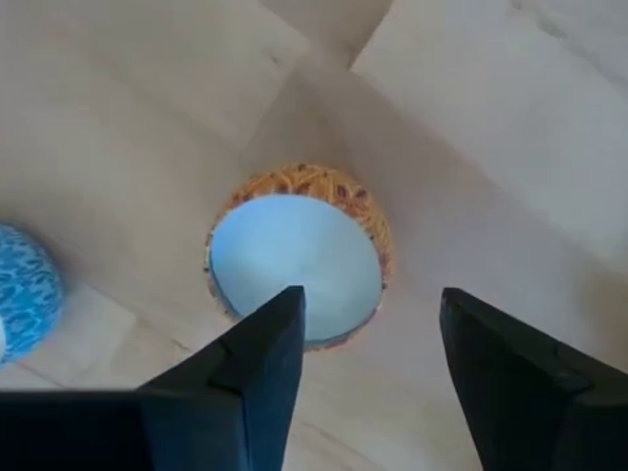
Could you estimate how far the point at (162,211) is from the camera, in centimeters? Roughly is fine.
17cm.
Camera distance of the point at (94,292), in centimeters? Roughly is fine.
20cm.
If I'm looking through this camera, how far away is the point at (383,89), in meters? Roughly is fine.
0.14m.
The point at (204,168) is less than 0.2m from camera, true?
Yes.
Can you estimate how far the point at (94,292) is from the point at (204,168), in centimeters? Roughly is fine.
8cm.
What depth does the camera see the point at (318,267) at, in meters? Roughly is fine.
0.13m.
